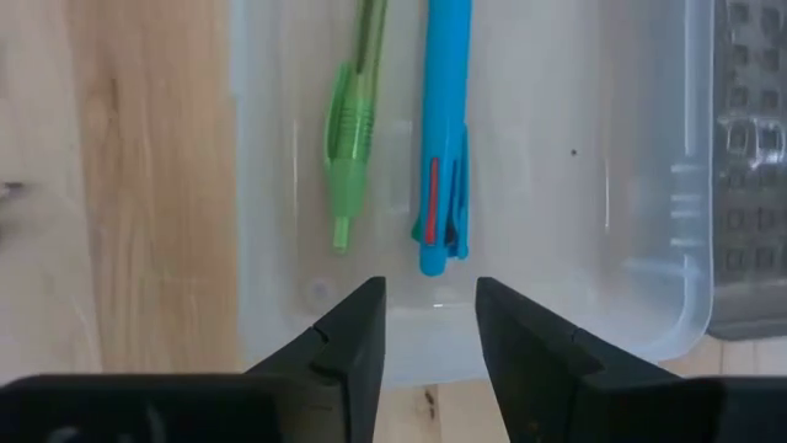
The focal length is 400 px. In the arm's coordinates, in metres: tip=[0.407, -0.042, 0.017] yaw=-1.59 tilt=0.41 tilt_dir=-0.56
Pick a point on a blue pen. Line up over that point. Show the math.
Blue pen: at (440, 225)
Where the gripper would land: (408, 279)
Gap right in the picture ≈ 0.007 m
Gap up in the picture ≈ 0.018 m
Picture right, in the arm's axes = (cos(yaw), sin(yaw)) = (cos(-1.59), sin(-1.59)) = (-0.019, -1.000)
Picture up, in the arm's axes = (-sin(yaw), cos(yaw)) = (1.000, -0.019)
Move = gap right × picture right + gap up × picture up = 0.007 × (-0.019, -1.000) + 0.018 × (1.000, -0.019) = (0.018, -0.007) m
New position = tip + move = (0.407, -0.042) + (0.018, -0.007) = (0.425, -0.049) m
Distance to move = √(0.018² + (-0.007)²) = 0.019 m
Already lined up (within 0.02 m)? 0.019 < 0.02, so yes
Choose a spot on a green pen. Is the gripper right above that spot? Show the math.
Green pen: at (351, 115)
Where the gripper would land: (408, 279)
Gap right in the picture ≈ -0.021 m
Gap up in the picture ≈ 0.051 m
Picture right, in the arm's axes = (cos(yaw), sin(yaw)) = (cos(-1.59), sin(-1.59)) = (-0.019, -1.000)
Picture up, in the arm's axes = (-sin(yaw), cos(yaw)) = (1.000, -0.019)
Move = gap right × picture right + gap up × picture up = -0.021 × (-0.019, -1.000) + 0.051 × (1.000, -0.019) = (0.051, 0.020) m
New position = tip + move = (0.407, -0.042) + (0.051, 0.020) = (0.458, -0.022) m
Distance to move = √(0.051² + 0.020²) = 0.055 m
Lined up (within 0.02 m)? 0.055 ≥ 0.02, so no
